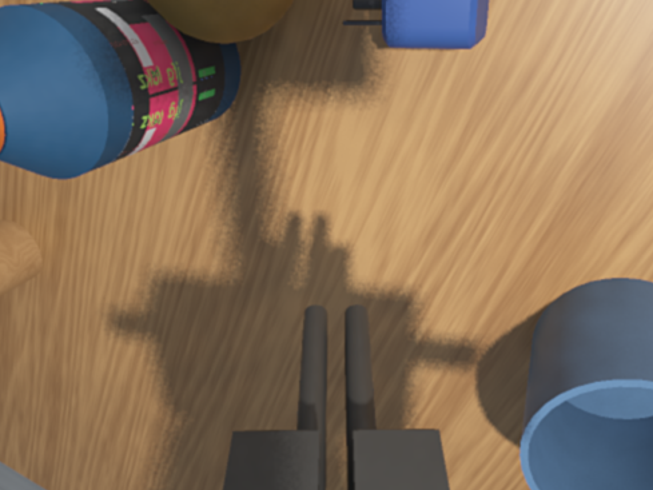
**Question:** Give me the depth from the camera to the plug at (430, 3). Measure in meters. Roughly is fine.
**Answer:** about 0.21 meters

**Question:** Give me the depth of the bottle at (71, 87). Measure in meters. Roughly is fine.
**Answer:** about 0.20 meters

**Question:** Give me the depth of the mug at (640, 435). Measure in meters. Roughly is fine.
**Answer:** about 0.27 meters

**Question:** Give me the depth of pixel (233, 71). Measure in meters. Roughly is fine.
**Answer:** about 0.28 meters

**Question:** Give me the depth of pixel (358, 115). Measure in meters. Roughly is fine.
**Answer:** about 0.27 meters

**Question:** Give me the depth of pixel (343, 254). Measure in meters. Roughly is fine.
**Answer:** about 0.31 meters

